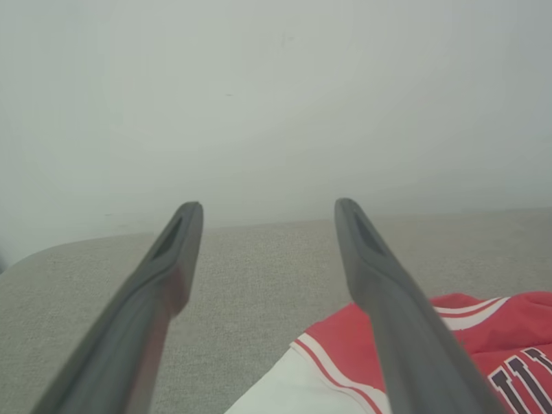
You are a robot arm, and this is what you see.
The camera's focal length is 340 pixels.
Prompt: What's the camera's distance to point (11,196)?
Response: The camera is separated from point (11,196) by 64.5 centimetres.

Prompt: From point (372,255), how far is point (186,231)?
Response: distance from point (372,255) to point (186,231) is roughly 4.8 centimetres

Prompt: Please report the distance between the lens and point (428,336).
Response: In this image, the depth of point (428,336) is roughly 6.2 centimetres.

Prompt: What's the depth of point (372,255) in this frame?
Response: The distance from the camera to point (372,255) is 8.1 centimetres.

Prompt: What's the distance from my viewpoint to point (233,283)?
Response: Point (233,283) lies at roughly 37.0 centimetres from the camera.

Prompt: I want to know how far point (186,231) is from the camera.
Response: The distance from the camera to point (186,231) comes out to 9.1 centimetres.

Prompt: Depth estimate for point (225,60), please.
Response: The distance between the lens and point (225,60) is 56.1 centimetres.

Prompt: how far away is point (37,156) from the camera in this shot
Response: The camera is separated from point (37,156) by 61.3 centimetres.

